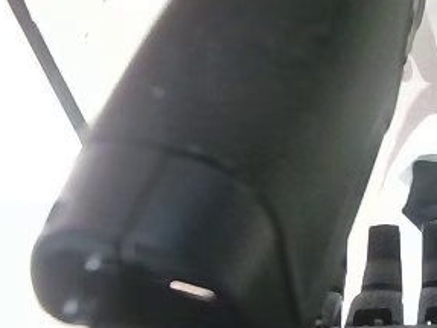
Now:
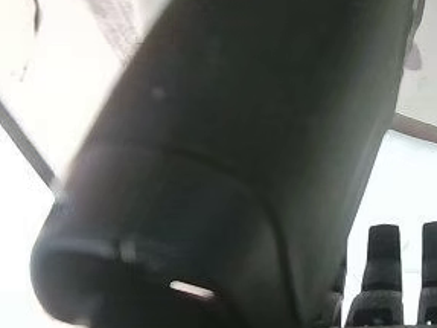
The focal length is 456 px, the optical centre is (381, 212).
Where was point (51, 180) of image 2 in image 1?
hidden
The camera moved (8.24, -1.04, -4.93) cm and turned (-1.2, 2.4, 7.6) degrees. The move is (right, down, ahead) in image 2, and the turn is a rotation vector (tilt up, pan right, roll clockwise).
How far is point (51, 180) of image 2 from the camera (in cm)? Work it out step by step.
Same point in image 1: hidden, so can't triangulate
Estimated depth ≈ 263.0 cm
